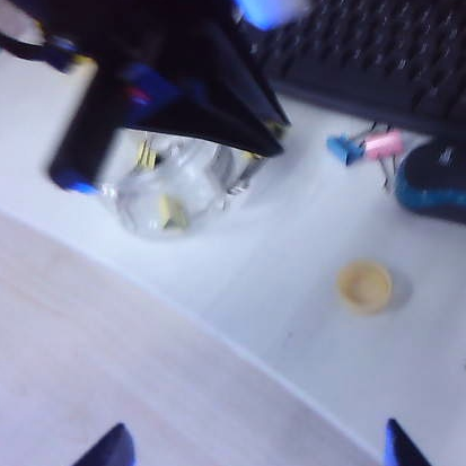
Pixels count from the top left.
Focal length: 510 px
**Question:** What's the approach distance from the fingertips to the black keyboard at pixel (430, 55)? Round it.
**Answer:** 13 inches.

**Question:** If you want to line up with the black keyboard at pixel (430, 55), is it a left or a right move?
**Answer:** Right.

